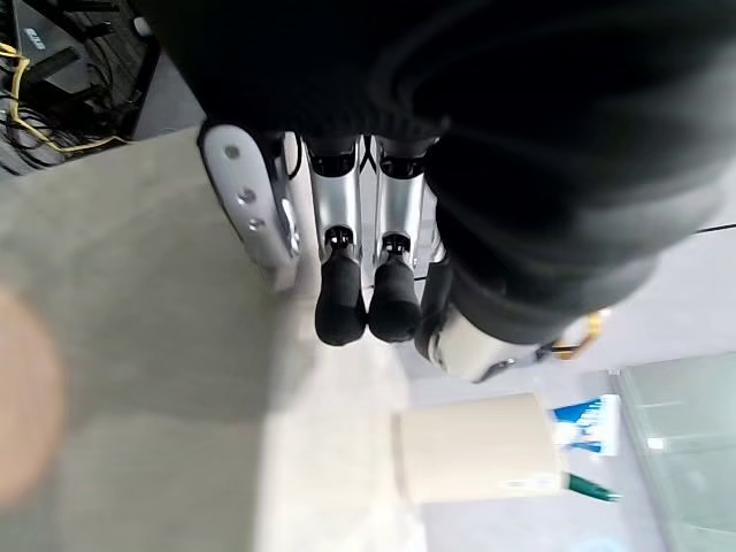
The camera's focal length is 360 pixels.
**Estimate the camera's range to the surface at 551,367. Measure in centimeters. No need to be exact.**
Somewhere near 53 centimeters.

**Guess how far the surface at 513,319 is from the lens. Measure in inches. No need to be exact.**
The depth is 3 inches.

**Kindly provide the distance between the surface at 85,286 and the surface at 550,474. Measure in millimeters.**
Just about 306 millimeters.

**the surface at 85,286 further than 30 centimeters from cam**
no

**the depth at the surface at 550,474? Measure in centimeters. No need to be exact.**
The camera is 26 centimeters from the surface at 550,474.

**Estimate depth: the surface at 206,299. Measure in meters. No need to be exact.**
Looks like 0.17 meters.

